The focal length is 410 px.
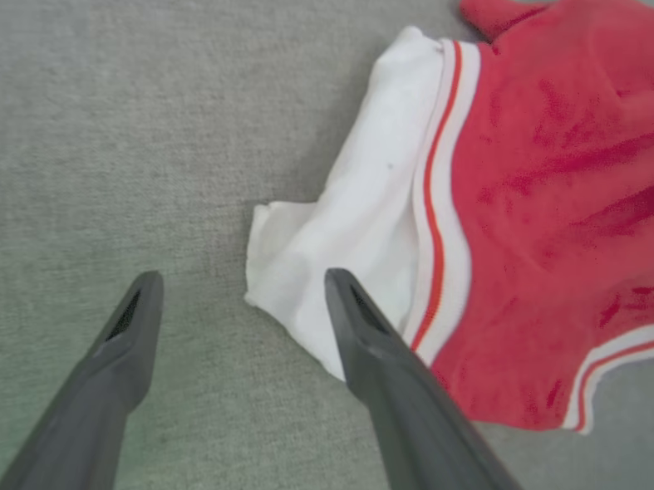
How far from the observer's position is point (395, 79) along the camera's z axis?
0.168 m

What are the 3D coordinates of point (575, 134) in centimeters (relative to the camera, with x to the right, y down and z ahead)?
(10.8, -4.9, 20.0)

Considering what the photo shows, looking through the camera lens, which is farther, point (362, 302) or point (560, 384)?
point (560, 384)

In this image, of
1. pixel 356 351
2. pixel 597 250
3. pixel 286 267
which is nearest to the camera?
pixel 356 351

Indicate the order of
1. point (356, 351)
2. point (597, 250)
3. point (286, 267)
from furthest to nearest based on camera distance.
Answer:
point (597, 250) > point (286, 267) > point (356, 351)

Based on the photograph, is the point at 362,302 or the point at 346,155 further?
the point at 346,155

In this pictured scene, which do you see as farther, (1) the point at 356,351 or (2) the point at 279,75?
(2) the point at 279,75

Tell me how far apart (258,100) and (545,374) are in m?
0.162

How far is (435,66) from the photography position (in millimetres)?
176

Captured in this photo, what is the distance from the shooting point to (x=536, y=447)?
0.204 metres

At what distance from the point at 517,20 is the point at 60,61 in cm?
21.0

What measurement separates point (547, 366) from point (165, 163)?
0.572 ft

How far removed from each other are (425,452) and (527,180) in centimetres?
15.9

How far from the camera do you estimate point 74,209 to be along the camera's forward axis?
0.121 metres

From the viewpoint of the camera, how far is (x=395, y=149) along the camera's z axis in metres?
0.158

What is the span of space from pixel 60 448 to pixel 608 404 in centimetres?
25.2

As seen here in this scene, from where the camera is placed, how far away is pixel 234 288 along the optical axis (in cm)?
14.3

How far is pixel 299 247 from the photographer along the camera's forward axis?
0.416 feet

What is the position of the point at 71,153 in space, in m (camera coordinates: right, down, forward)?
(-0.085, -0.031, 0.123)

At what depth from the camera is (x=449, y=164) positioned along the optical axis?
18.5cm

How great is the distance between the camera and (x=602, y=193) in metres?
0.202

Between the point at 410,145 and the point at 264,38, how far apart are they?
2.92 inches

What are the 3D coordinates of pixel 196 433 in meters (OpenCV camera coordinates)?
(-0.042, 0.062, 0.132)
